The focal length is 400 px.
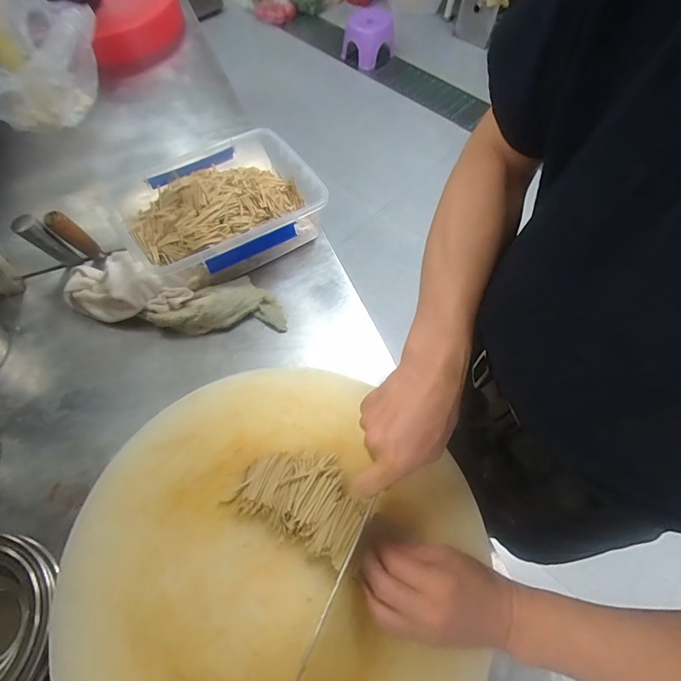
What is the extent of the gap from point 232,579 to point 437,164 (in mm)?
1834

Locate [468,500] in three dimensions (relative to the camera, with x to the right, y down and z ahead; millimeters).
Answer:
(143, 179, 451)

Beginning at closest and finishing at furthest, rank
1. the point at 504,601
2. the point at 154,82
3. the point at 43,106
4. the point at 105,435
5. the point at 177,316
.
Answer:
the point at 504,601, the point at 105,435, the point at 177,316, the point at 43,106, the point at 154,82

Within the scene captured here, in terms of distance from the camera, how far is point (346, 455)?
461mm

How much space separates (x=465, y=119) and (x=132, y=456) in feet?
7.435

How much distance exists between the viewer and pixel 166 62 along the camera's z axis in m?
0.929

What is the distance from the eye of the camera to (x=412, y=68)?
7.527 feet

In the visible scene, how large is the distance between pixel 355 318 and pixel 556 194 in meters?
0.404

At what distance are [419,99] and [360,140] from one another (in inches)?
20.58

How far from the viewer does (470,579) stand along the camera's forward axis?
1.161 feet

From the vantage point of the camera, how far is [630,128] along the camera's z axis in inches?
8.98

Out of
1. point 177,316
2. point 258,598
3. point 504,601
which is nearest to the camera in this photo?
point 504,601

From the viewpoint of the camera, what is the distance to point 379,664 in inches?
14.82

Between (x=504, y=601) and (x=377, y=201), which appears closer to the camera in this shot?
(x=504, y=601)

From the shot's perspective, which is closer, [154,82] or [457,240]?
[457,240]

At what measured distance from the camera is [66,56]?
0.780m

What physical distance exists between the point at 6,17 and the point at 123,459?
0.827m

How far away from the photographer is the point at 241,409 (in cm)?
48.7

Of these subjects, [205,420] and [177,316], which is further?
[177,316]

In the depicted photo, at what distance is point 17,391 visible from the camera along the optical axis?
55.9 centimetres

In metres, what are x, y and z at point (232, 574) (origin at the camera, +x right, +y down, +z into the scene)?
(-0.108, 0.234, 0.402)

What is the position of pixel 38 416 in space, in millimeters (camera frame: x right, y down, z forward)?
(-407, 103, 543)

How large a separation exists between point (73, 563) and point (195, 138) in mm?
798
